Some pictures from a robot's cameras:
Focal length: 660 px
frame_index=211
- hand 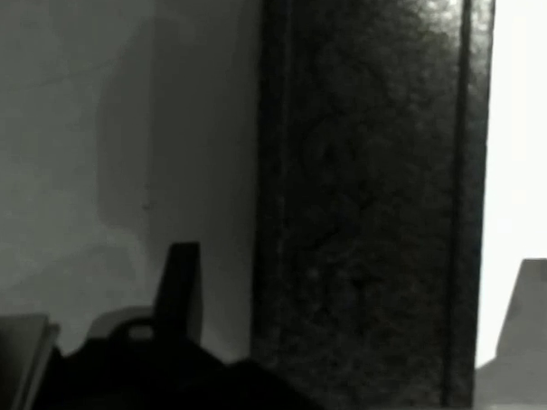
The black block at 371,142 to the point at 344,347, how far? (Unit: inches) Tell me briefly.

My estimate is 1.8 in.

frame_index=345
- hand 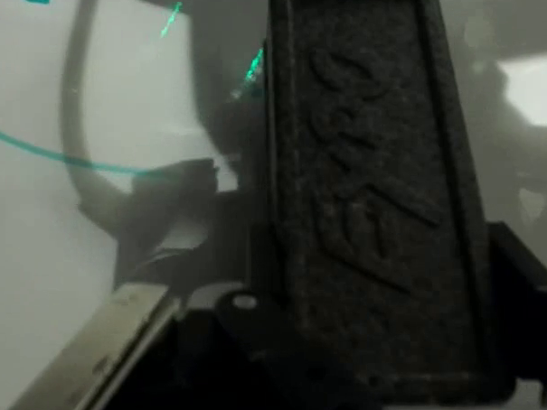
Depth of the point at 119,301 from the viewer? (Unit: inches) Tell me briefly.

Looks like 4.7 in.

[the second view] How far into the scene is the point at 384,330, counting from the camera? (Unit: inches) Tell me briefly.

Maybe 5.4 in.

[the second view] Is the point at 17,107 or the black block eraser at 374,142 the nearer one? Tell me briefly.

The black block eraser at 374,142 sits closer.

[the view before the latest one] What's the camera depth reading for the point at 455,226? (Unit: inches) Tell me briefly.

Somewhere near 5.7 in.

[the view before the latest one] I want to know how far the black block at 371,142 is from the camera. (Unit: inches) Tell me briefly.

It's roughly 5.7 in from the lens.

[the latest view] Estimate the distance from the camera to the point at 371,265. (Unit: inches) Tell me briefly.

It's roughly 5.6 in from the lens.

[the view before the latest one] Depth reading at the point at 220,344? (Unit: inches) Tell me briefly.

The camera is 7.0 in from the point at 220,344.

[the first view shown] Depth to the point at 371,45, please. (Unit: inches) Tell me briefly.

It's about 5.7 in away.

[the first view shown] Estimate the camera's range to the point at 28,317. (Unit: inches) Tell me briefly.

Looks like 4.5 in.

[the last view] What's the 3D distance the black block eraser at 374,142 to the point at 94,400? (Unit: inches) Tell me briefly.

3.6 in or so.

